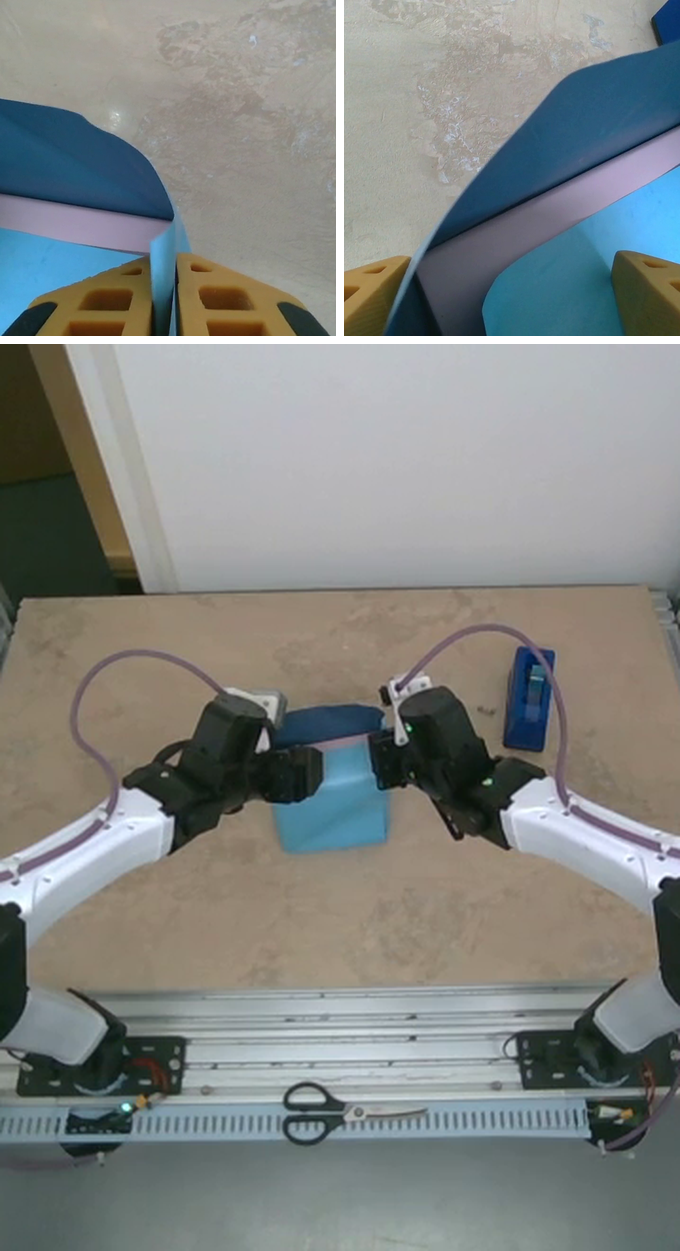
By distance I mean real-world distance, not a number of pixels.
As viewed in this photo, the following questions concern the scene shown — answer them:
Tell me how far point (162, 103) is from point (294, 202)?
171mm

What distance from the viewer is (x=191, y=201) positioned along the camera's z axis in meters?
0.28

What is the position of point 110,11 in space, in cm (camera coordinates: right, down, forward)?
(-8.3, -22.8, 43.2)

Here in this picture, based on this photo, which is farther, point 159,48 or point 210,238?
point 159,48

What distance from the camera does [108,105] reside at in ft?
1.14

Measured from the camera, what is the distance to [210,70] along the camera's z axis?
34.9cm

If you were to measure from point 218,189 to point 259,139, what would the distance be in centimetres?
6.7

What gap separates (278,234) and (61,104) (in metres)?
0.28

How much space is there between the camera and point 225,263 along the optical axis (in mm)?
250

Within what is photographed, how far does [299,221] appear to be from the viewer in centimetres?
25.5

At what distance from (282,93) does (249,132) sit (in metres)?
0.06

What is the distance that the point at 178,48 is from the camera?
374 mm

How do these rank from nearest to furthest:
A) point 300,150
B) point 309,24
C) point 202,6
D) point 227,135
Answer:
point 300,150, point 227,135, point 309,24, point 202,6

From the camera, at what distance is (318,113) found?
30.1 centimetres

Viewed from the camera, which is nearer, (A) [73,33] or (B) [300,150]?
(B) [300,150]

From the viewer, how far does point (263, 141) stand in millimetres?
296

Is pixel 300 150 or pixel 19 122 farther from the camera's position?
pixel 300 150

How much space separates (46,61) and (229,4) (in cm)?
25.8

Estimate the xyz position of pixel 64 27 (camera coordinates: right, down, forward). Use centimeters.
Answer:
(-15.1, -20.5, 43.2)

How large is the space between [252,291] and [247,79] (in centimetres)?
30.2

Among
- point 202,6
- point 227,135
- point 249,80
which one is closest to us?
point 227,135

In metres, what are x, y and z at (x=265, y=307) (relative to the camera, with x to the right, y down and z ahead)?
(0.020, 0.029, 0.063)

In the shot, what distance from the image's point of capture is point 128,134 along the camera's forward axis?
0.32 m
